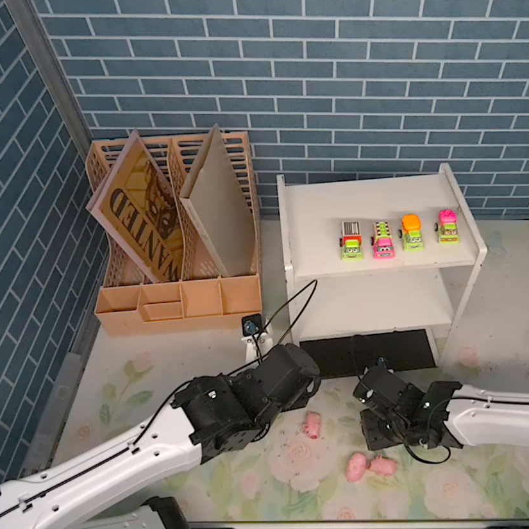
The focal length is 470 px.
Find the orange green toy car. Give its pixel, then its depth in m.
(410, 233), 0.697 m
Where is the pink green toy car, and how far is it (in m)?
(446, 225), 0.704 m
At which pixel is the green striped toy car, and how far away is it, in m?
(384, 248), 0.684 m
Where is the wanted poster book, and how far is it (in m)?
(136, 200), 0.945 m
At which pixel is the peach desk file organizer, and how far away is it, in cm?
(179, 229), 104.4 cm
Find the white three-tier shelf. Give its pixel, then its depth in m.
(381, 266), 0.690 m
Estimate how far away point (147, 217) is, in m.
0.976
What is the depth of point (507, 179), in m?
1.185
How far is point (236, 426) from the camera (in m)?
0.519
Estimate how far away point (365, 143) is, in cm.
109.7
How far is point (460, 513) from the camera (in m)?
0.798
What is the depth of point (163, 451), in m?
0.479
